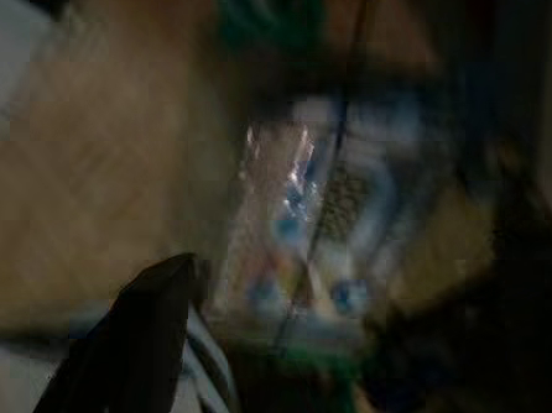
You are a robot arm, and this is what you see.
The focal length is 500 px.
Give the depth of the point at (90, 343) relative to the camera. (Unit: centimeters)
about 7.8 cm

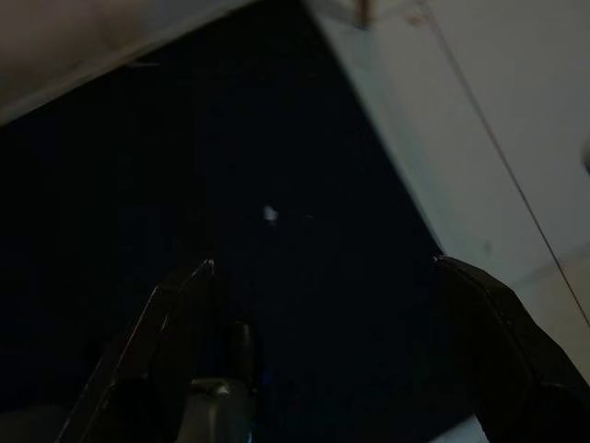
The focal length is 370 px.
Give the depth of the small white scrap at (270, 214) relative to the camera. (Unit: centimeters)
about 66.8 cm

